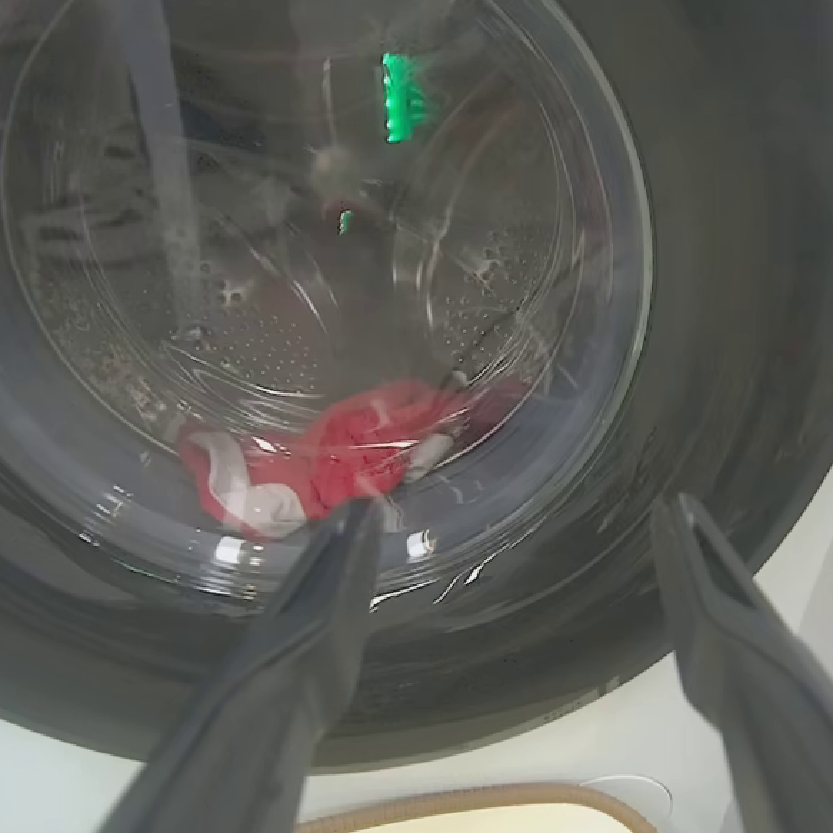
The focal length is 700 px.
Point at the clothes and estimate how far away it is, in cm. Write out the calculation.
Pixel: (330, 453)
Edge pixels: (197, 490), (451, 433)
Size in the image = √((451 - 197)² + (490 - 433)²) = 260 px
Real size ≈ 14.1 cm
Distance = focal length · real size / size in the image = 700 · 14.1 / 260 = 38.0 cm
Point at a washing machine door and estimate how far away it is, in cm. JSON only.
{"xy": [773, 263], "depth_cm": 27.6}
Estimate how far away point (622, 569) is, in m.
0.335
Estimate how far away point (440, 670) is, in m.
0.346
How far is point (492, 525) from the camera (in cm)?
36.0
